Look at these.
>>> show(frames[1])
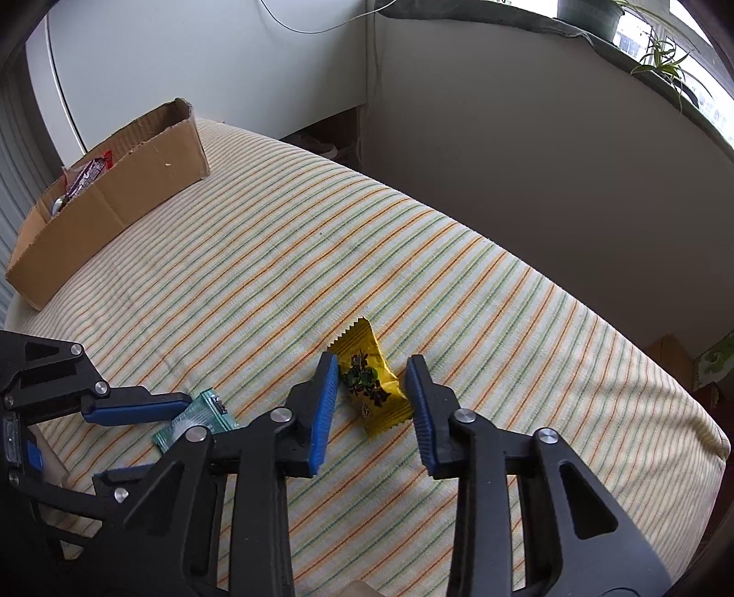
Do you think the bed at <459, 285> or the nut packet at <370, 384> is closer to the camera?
The nut packet
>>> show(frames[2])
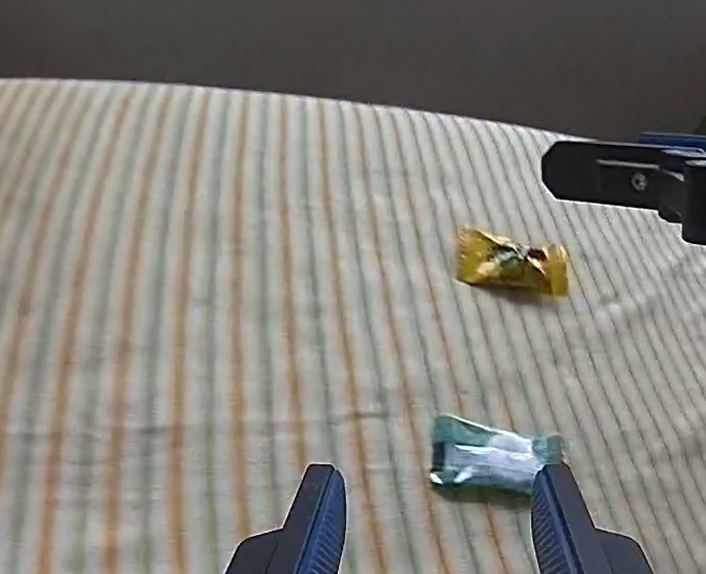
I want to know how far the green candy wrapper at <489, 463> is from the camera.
19.4 cm
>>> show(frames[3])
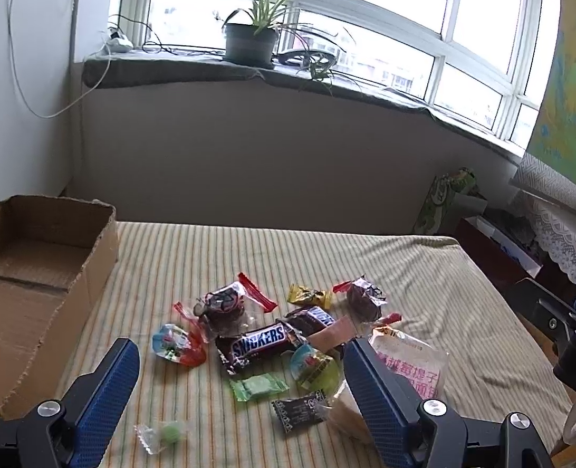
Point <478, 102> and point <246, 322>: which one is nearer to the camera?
Point <246, 322>
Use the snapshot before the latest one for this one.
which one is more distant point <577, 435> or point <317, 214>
Point <317, 214>
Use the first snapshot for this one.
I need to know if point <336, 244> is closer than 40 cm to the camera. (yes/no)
Yes
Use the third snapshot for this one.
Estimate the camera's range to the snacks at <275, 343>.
27.5 cm
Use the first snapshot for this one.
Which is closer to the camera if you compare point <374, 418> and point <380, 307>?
Point <374, 418>
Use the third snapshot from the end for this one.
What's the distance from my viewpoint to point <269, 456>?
5.9 cm
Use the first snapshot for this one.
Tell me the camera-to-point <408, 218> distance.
17.7 cm
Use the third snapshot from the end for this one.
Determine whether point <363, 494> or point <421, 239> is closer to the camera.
Point <363, 494>
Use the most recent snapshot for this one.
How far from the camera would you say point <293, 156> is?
85.3 cm
